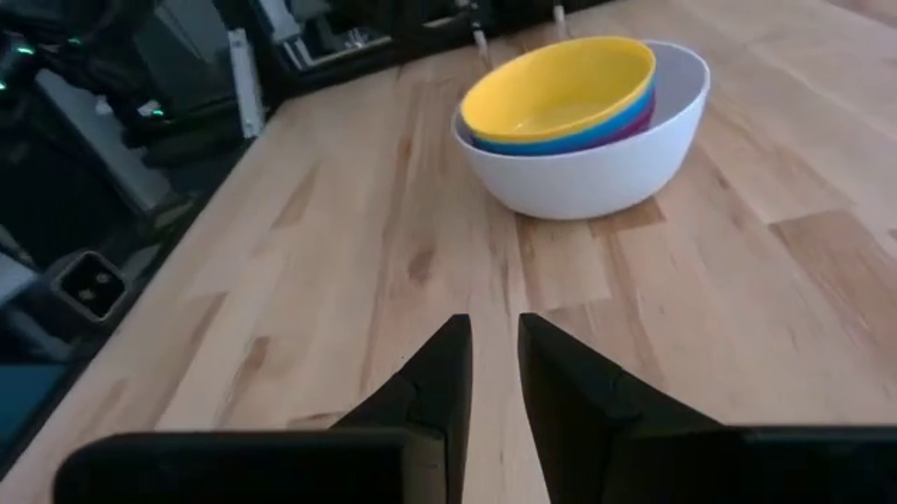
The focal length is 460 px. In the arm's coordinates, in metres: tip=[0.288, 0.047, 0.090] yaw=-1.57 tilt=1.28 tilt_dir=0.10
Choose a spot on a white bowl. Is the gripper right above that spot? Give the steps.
White bowl: pixel (603, 160)
Where the gripper would land: below the image
Offset right in the image ≈ 0.059 m
Offset up in the image ≈ 0.154 m
Image right, in the arm's axes = (cos(yaw), sin(yaw)) = (cos(-1.57), sin(-1.57)) = (0.001, -1.000)
Image up, in the arm's axes = (-sin(yaw), cos(yaw)) = (1.000, 0.001)
Move = offset right × image right + offset up × image up = 0.059 × (0.001, -1.000) + 0.154 × (1.000, 0.001) = (0.154, -0.059) m
Goal = tip + move = (0.288, 0.047) + (0.154, -0.059) = (0.442, -0.012) m
Distance to move = √(0.154² + (-0.059)²) = 0.165 m
Lined up (within 0.02 m)? 0.165 ≥ 0.02, so no
